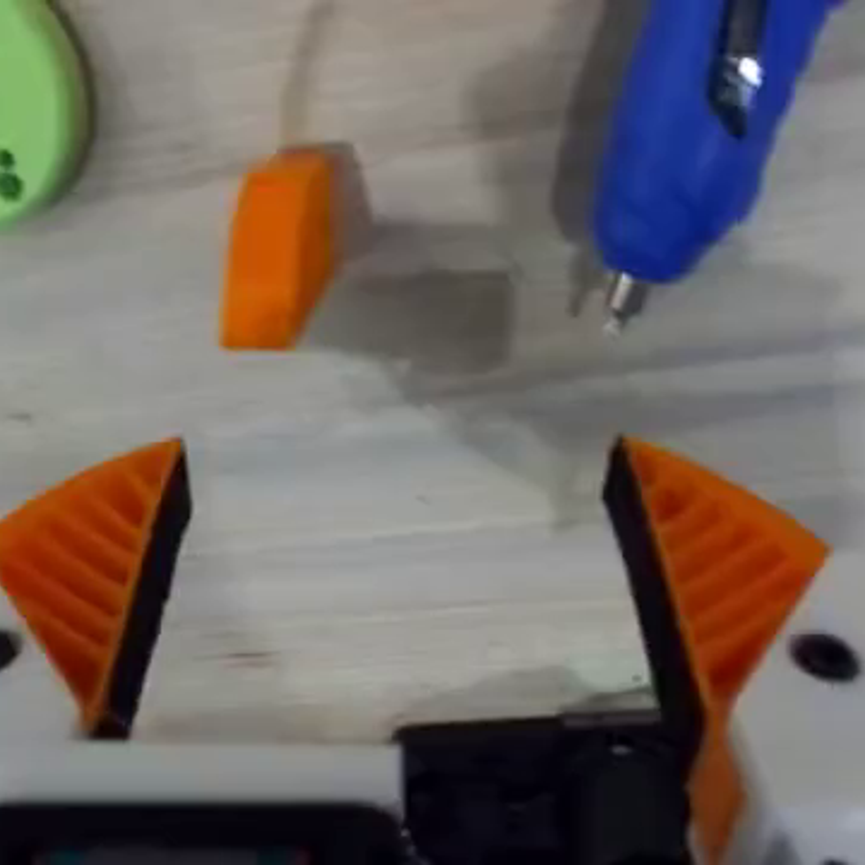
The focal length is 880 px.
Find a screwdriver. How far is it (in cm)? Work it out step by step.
Location: (690, 130)
Opposite edges: (608, 113), (760, 179)
Size in the image = √((760 - 608)² + (179 - 113)²) = 166 px
Real size ≈ 4.7 cm
Depth = focal length · real size / size in the image = 880 · 4.7 / 166 = 24.9 cm
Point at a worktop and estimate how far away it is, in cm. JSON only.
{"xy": [397, 388], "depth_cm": 32.7}
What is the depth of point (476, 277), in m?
0.31
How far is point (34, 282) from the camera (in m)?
0.32
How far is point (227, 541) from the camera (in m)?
0.36
